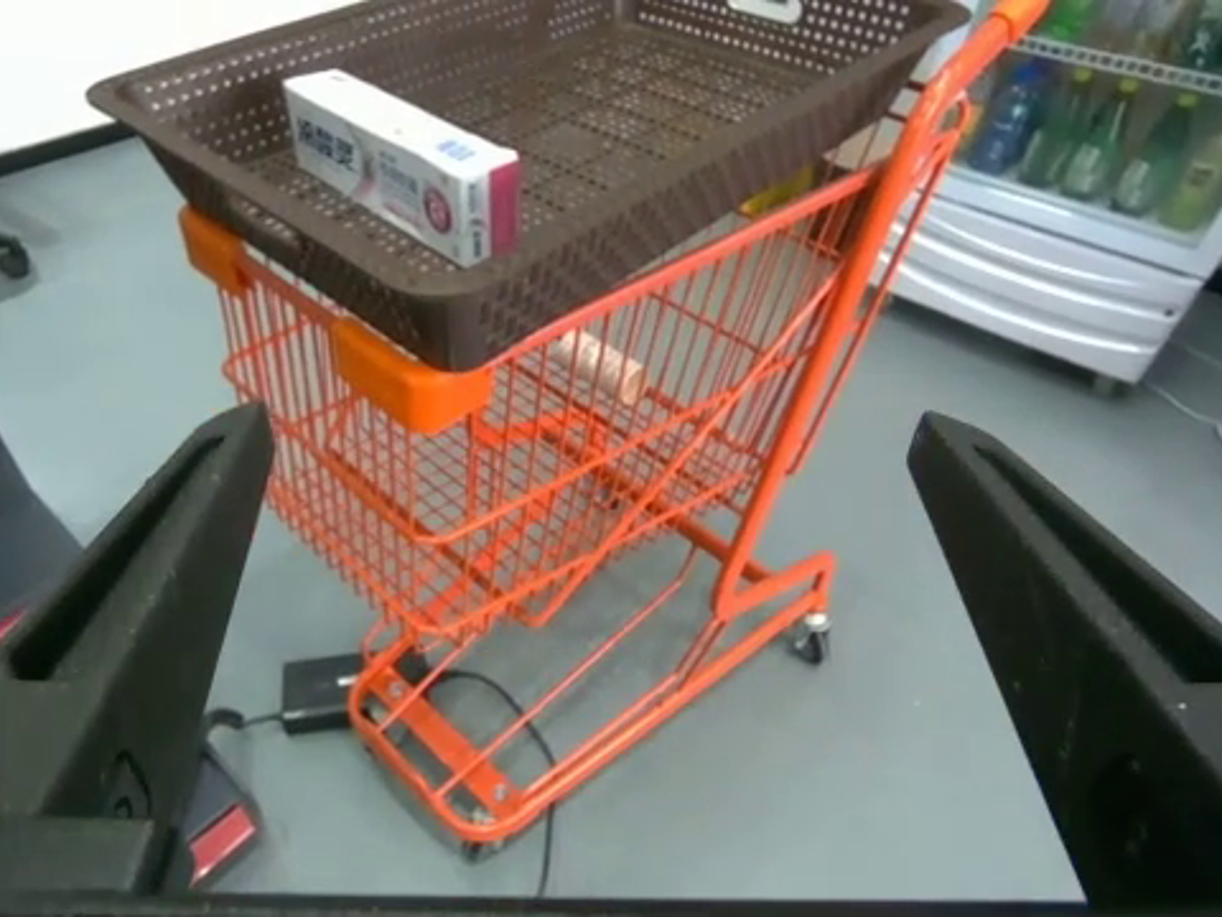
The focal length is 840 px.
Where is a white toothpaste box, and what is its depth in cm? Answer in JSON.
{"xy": [426, 174], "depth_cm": 45.3}
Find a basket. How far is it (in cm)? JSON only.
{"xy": [663, 103], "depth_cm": 63.1}
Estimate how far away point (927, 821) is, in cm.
108.8
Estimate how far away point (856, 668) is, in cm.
123.9
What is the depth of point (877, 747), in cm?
115.4
